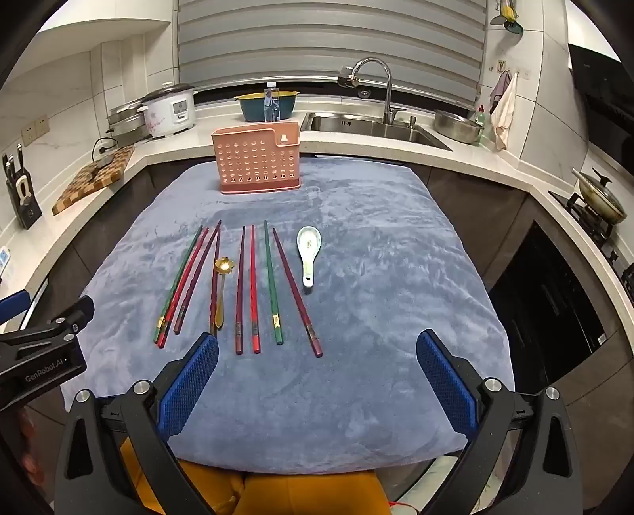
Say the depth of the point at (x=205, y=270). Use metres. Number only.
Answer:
0.348
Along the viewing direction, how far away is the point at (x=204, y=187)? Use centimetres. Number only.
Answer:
55.3
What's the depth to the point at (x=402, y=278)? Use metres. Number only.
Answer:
0.341
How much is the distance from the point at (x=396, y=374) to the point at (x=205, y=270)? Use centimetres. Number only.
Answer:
30.1
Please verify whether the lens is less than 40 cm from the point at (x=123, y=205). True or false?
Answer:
False
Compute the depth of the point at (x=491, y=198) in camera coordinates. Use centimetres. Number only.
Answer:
78.0
